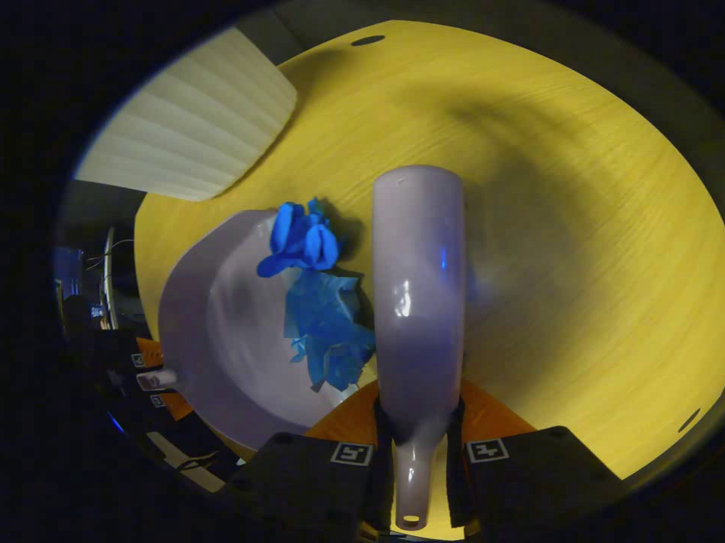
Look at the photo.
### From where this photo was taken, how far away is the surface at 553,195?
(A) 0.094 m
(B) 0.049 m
A

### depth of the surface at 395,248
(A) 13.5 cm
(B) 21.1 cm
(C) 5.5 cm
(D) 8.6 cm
D

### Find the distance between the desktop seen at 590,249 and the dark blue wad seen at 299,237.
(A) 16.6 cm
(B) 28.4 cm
A

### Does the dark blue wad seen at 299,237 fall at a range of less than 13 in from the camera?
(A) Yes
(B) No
A

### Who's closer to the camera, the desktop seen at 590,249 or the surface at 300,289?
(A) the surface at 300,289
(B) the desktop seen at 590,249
B

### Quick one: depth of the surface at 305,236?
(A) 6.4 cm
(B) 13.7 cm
B

